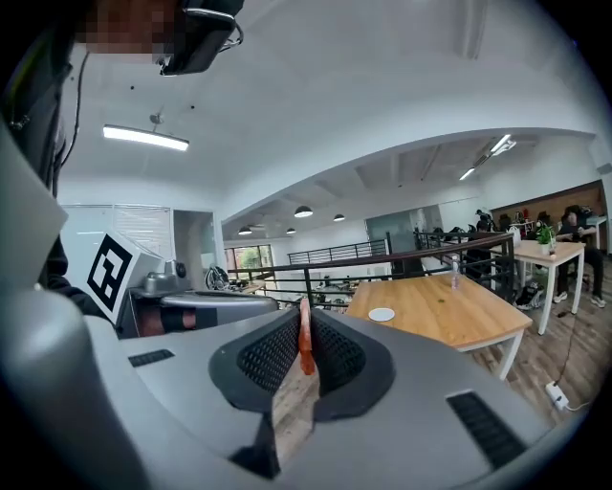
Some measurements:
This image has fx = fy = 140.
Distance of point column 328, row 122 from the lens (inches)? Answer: around 64.3 inches
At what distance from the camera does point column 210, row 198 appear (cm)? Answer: around 279.6 centimeters
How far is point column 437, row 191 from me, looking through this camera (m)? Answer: around 4.532 meters
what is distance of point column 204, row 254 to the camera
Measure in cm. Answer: around 311.7 centimeters
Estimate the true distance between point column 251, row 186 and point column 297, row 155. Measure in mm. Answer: around 1086 millimeters
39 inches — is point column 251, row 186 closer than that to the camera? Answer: no
